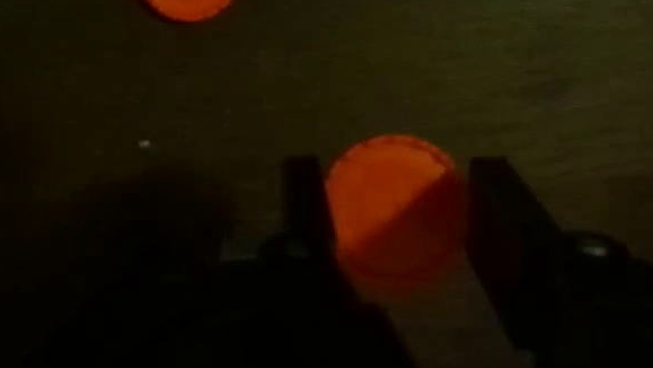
[INFO] camera-to-spot at column 10, row 62 distance: 10 inches.
[INFO] the round orange-red plastic-looking token at column 393, row 211 distance from lens: 7 inches.
[INFO] the spot at column 68, row 196 observed depth: 11 inches.
